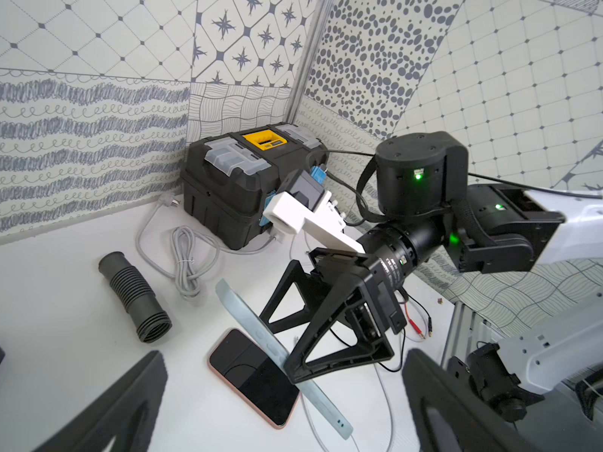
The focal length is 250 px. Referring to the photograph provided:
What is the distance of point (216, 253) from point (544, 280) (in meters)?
0.766

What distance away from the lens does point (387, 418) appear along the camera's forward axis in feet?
1.460

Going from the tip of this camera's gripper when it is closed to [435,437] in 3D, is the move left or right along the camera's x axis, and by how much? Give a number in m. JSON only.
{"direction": "right", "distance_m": 0.048}

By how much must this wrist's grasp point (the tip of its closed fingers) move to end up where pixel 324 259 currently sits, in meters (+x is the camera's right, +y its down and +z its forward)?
(0.027, -0.019, 0.141)

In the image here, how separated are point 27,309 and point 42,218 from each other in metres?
0.198

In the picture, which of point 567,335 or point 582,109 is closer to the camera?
point 567,335

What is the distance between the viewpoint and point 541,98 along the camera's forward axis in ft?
1.795

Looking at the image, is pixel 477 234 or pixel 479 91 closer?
pixel 477 234

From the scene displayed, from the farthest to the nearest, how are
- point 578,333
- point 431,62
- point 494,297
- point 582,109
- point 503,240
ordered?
point 494,297, point 431,62, point 582,109, point 578,333, point 503,240

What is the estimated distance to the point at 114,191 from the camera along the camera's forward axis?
55.0 centimetres

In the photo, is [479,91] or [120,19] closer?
[120,19]

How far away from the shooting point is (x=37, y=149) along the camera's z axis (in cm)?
40.2

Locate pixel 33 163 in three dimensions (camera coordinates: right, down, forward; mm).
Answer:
(-468, -102, 408)

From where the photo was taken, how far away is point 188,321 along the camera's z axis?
0.435 m

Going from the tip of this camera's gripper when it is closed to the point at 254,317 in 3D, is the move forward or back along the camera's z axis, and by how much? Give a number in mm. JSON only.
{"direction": "forward", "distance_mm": 78}

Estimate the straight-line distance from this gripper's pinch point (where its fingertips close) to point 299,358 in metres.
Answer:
0.094

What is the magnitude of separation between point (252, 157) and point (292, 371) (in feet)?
1.507

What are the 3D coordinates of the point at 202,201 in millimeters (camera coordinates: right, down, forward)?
(-228, -52, 562)

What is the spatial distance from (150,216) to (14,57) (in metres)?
0.318

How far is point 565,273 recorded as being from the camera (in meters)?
0.613

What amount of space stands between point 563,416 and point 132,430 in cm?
86.8

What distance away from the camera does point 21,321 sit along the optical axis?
346 millimetres

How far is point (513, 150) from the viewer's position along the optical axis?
598mm

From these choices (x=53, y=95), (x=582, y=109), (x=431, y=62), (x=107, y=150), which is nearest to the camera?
(x=53, y=95)

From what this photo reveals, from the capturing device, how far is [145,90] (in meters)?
0.484

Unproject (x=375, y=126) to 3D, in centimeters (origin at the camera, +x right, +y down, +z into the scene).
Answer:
(21.3, -27.4, 75.5)

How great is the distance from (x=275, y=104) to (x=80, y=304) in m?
0.707
